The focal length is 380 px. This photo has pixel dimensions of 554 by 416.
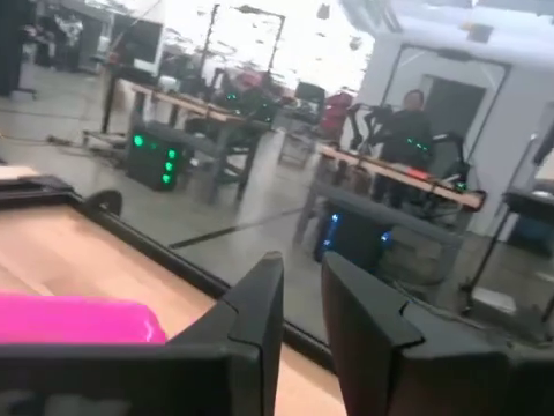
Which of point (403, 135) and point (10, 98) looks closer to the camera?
point (403, 135)

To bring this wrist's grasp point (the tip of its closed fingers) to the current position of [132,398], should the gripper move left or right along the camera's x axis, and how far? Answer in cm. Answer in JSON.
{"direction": "left", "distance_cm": 2.0}

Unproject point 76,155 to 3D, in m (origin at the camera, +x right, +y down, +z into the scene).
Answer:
(-1.923, -0.505, 3.511)

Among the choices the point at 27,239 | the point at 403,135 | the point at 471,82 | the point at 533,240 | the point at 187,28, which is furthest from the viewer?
the point at 533,240

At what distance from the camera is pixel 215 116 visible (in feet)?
10.932

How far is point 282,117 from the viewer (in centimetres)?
395.3

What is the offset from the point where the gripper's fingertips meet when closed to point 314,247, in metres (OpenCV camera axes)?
(0.300, 0.309, 2.995)

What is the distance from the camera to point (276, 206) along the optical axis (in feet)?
12.926

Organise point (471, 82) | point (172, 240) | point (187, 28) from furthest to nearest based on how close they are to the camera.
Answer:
point (187, 28)
point (471, 82)
point (172, 240)

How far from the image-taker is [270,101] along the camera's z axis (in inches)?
153.40

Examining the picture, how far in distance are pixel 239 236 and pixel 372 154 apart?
1265 mm

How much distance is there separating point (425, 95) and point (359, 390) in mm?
3736

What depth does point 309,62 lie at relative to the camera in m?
3.985

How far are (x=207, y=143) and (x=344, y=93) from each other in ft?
5.136

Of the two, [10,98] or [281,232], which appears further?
[10,98]

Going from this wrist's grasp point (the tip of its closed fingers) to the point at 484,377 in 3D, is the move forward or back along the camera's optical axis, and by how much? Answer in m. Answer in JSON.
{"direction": "back", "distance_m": 0.068}

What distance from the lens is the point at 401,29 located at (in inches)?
153.59

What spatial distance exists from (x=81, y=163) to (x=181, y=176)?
0.904m

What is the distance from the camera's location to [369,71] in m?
3.816

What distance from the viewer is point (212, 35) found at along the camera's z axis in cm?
375.5

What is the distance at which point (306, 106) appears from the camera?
392.9 centimetres

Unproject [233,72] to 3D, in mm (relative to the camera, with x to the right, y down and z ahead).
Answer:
(-444, -1386, 3796)

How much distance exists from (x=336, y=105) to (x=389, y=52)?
72.4 cm

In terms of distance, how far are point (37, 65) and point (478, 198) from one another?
16.062ft

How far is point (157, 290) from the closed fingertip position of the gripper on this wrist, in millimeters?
385

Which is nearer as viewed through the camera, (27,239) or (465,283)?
(27,239)

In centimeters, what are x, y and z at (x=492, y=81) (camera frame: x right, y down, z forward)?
(183.4, -107.8, 321.4)
